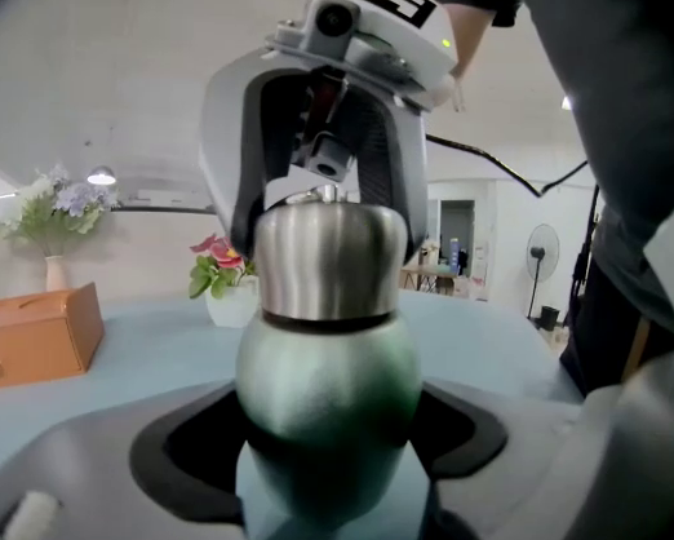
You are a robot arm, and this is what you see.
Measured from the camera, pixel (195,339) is 0.226m away.
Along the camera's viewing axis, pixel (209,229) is 0.558m out.
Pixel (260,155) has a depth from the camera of 0.058m.
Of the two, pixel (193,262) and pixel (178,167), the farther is pixel (178,167).
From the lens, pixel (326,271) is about 0.064m away.
